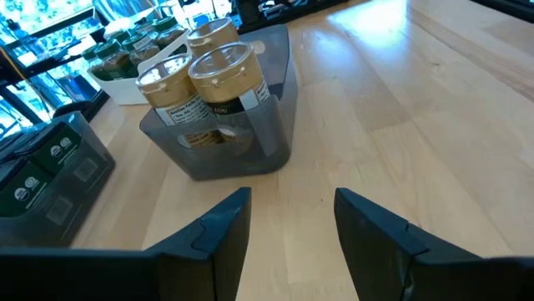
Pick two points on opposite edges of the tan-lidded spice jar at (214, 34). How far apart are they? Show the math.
True size: about 5.4 cm
Endpoints: (189, 45), (234, 27)
Size in pixels = sqrt((234 - 189)^2 + (45 - 27)^2) = 48 px
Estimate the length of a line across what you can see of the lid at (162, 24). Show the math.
True size: about 3.9 cm
Endpoints: (154, 27), (176, 21)
Size in pixels = sqrt((176 - 154)^2 + (27 - 21)^2) = 23 px
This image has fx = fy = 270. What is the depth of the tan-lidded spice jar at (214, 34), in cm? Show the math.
Depth = focal length * true size / size in pixels = 270 * 5.4 / 48 = 30.4 cm
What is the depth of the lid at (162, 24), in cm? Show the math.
Depth = focal length * true size / size in pixels = 270 * 3.9 / 23 = 45.8 cm
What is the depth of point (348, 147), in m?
0.26
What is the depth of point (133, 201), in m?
0.31
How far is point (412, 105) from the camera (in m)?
0.28
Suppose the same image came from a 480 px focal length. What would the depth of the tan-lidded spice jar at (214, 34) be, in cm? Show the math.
Depth = focal length * true size / size in pixels = 480 * 5.4 / 48 = 54.0 cm
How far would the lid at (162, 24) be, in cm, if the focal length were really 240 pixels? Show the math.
Depth = focal length * true size / size in pixels = 240 * 3.9 / 23 = 40.7 cm
